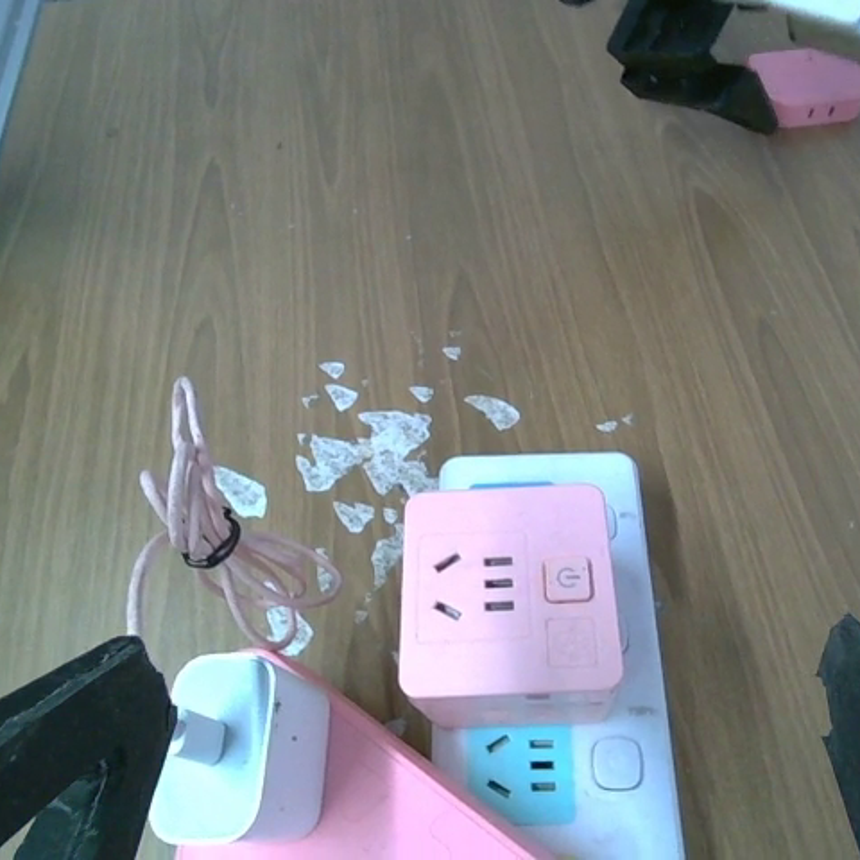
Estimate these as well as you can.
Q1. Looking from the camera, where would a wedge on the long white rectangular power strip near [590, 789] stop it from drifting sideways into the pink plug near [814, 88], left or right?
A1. right

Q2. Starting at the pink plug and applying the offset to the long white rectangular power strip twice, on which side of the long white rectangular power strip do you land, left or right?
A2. left

